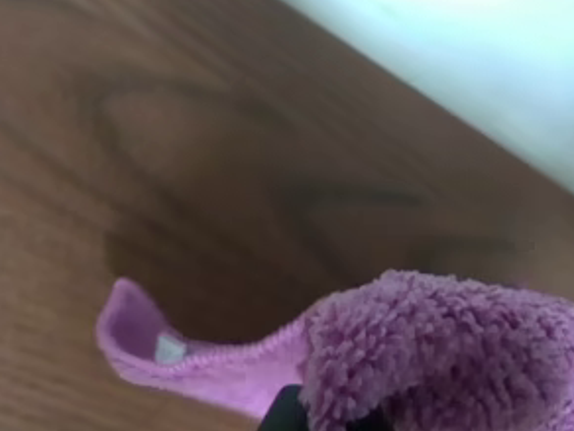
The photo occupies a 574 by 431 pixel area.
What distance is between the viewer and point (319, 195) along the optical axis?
1.139ft

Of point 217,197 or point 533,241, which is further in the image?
point 533,241

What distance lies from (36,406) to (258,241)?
0.12m

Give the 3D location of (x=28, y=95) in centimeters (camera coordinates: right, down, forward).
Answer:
(-11.1, -5.2, 27.6)

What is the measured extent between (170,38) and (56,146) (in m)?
0.08

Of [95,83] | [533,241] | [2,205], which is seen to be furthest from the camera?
[533,241]

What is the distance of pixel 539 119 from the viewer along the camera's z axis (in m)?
0.42

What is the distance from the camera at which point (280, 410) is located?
0.276 feet

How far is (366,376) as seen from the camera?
8.9 centimetres

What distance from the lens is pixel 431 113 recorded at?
40.2 centimetres

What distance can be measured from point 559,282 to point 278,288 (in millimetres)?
227

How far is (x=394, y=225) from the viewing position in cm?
37.0

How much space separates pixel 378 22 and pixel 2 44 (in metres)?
0.21

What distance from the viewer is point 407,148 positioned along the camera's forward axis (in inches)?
15.20

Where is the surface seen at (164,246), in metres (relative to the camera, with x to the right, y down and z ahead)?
(-0.056, 0.014, 0.298)

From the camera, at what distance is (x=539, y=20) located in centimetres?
35.4

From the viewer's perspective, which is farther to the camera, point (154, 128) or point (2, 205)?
point (154, 128)

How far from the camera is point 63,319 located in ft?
0.89

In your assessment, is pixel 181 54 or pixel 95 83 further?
pixel 181 54

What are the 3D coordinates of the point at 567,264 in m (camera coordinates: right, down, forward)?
(0.201, 0.035, 0.449)

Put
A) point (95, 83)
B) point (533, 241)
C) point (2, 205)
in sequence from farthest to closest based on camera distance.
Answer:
point (533, 241) → point (95, 83) → point (2, 205)

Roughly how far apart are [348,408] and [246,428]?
9.32 inches

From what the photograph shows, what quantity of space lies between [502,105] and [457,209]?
81 millimetres
